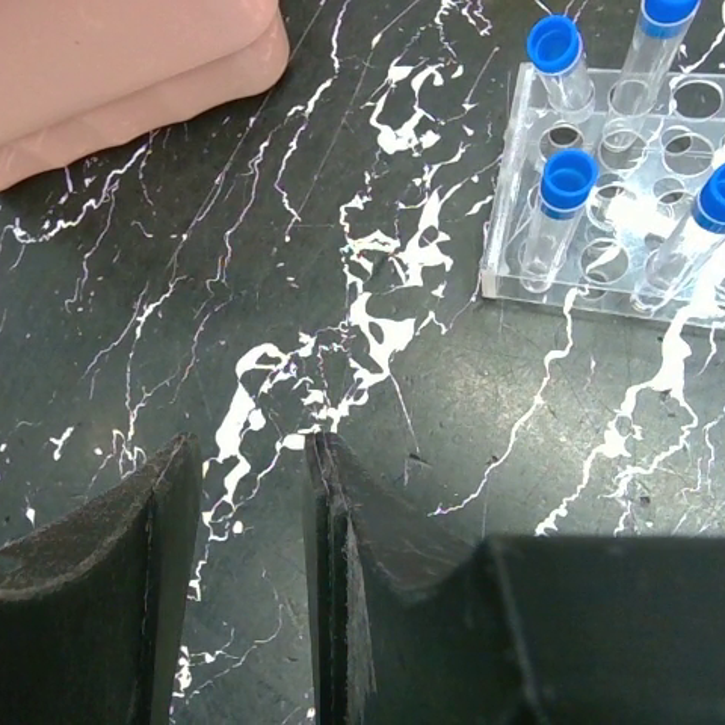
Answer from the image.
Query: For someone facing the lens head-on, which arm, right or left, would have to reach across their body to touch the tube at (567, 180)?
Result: Right.
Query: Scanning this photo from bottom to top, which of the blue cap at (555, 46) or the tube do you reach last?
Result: The blue cap.
